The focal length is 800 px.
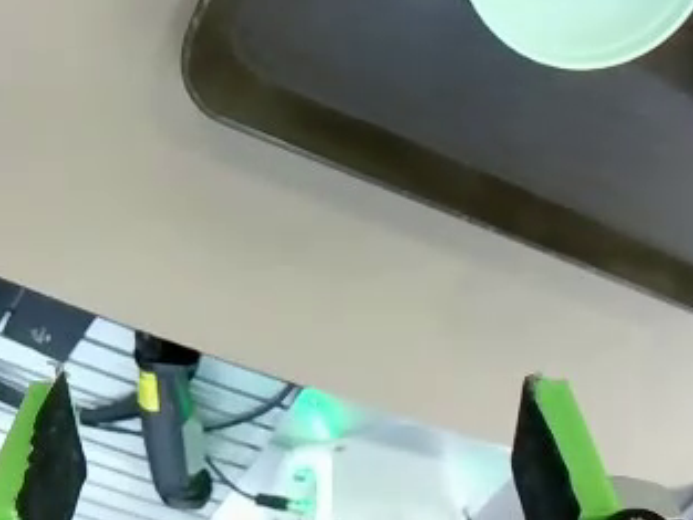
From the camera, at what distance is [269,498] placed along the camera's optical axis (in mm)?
728

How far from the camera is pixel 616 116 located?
15.59 inches

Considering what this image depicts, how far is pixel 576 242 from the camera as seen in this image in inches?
16.62

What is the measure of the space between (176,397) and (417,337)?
0.25 meters

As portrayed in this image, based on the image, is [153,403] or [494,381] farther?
[153,403]

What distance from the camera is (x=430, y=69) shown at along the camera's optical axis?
37.4 centimetres

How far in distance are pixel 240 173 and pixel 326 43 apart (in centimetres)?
8.3

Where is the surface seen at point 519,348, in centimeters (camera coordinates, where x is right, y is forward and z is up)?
(10.7, 48.9, -5.6)

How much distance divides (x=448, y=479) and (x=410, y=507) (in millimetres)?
81

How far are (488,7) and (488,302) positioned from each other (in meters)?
0.20

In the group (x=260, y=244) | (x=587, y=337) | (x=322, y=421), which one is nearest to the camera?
(x=260, y=244)

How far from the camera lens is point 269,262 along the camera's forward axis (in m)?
0.44

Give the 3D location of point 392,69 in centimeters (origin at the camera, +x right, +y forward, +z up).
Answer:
(2.3, 37.2, 9.0)

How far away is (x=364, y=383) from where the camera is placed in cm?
49.6

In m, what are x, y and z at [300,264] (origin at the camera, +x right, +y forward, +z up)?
(-0.025, 0.438, -0.003)

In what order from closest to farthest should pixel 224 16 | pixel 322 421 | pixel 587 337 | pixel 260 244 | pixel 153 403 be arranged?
pixel 224 16 < pixel 260 244 < pixel 587 337 < pixel 153 403 < pixel 322 421

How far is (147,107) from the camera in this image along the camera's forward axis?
375mm

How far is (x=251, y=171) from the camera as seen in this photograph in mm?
401

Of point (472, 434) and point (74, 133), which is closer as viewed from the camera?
point (74, 133)

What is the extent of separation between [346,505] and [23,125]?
1.413 feet

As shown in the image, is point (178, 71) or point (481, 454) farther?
point (481, 454)

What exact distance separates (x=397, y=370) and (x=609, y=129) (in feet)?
0.64

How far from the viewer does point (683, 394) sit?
53.2 cm
